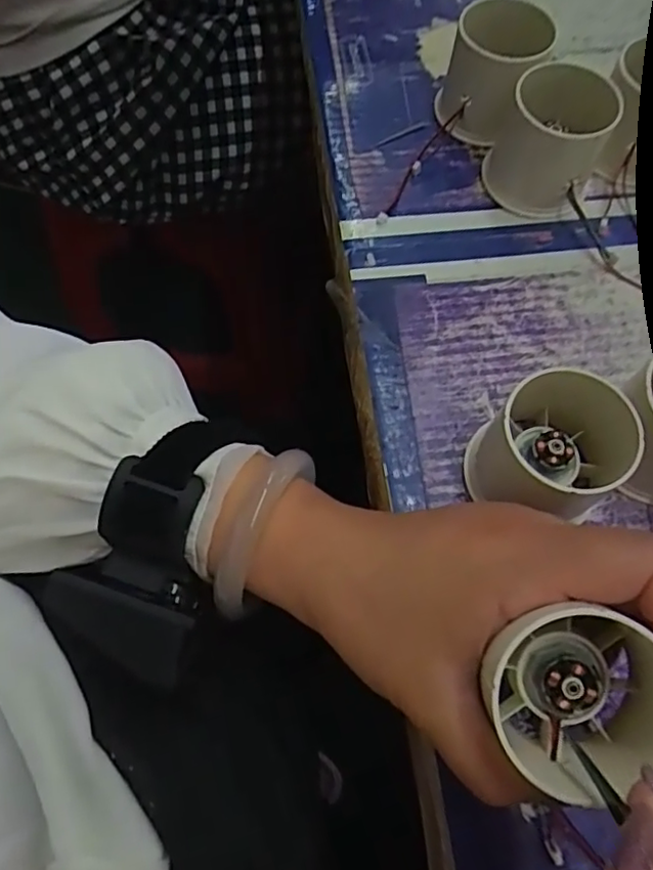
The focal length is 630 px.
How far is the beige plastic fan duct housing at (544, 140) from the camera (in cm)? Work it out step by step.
Edge pixels: (586, 67), (512, 212)
Real span ≈ 8.3 cm
Span in pixels = sqrt((586 - 512)^2 + (212 - 67)^2) = 163 px
Distance from the camera = focal length * real span / span in pixels = 630 * 8.3 / 163 = 32.1 cm
